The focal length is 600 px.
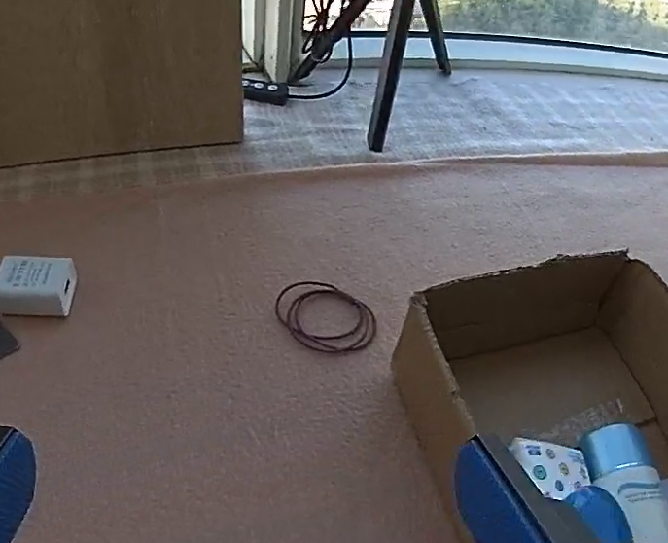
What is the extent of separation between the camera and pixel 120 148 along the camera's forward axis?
1.521 feet

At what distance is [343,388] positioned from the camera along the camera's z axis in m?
0.33

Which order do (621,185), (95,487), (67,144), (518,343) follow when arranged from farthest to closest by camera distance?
(621,185) → (67,144) → (518,343) → (95,487)

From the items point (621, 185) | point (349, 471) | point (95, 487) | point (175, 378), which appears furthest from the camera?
point (621, 185)

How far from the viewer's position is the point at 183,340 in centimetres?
34.3

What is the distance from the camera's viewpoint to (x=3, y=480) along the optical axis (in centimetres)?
8.8

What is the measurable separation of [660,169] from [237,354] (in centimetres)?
48.3

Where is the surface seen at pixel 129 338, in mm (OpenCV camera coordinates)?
(-120, 40, 338)

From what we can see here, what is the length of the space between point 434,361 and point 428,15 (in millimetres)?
403

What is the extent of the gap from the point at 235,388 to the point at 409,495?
0.368ft

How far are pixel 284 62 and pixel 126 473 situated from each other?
0.43 meters

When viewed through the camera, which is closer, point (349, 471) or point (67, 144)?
point (349, 471)

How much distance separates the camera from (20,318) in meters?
0.34

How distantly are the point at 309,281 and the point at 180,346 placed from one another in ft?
0.31

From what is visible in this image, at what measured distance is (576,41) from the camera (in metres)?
0.73

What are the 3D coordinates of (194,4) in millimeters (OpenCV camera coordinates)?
(-101, -205, 416)

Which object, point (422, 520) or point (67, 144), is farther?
point (67, 144)

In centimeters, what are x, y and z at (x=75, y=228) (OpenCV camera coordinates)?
(-18.4, -3.1, 39.8)

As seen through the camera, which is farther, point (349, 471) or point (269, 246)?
point (269, 246)

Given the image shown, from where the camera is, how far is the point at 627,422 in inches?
11.79

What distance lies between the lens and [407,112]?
56.6cm

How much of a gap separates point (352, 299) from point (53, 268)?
189 millimetres

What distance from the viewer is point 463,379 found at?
1.124ft
